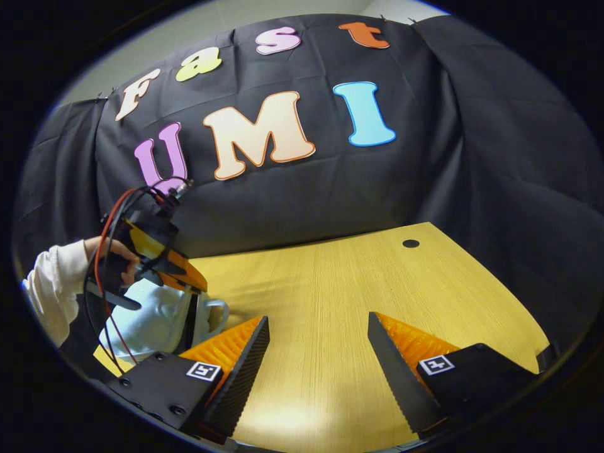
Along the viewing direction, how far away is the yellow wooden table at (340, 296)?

Somewhere near 0.455 m.

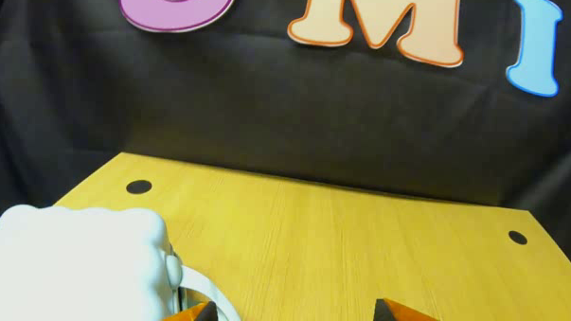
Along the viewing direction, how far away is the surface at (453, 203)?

Somewhere near 0.656 m.

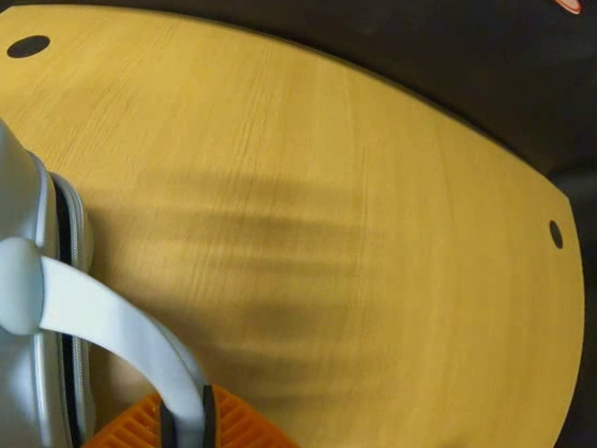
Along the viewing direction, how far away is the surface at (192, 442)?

Somewhere near 0.094 m.

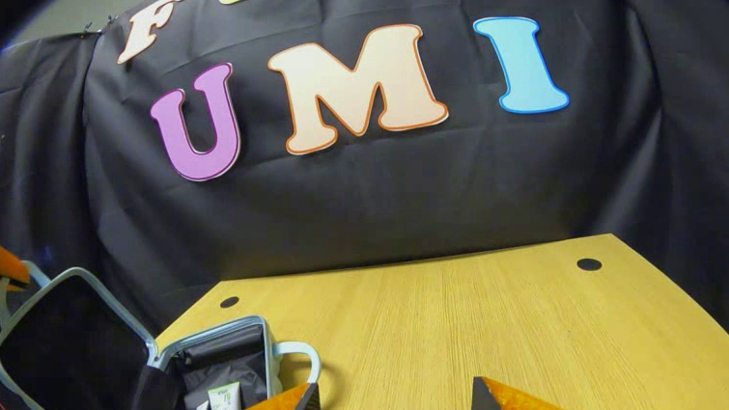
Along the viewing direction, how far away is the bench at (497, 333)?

Somewhere near 0.410 m.

